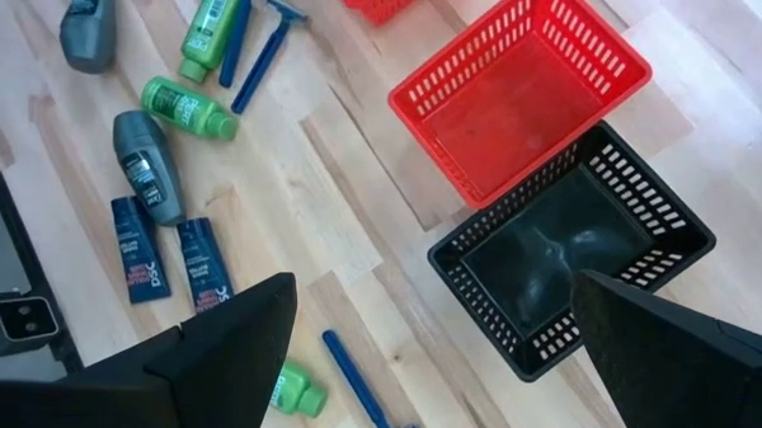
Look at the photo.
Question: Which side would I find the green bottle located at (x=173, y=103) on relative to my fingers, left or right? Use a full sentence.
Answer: Relative to the gripper, the green bottle located at (x=173, y=103) is on the left.

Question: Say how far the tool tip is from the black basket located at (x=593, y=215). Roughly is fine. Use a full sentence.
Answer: The Euclidean distance from the gripper fingertips to the black basket is 0.26 m.

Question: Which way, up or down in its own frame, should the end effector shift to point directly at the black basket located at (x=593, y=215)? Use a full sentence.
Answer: In the end effector's frame, the vertical direction toward the black basket located at (x=593, y=215) is down.

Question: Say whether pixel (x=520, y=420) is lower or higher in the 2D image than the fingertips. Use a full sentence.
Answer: Pixel (x=520, y=420) is lower in the 2D image.

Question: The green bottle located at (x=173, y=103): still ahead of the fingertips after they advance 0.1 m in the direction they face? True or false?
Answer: true

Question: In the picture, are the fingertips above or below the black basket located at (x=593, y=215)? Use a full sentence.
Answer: In the picture, the fingertips are below the black basket located at (x=593, y=215).

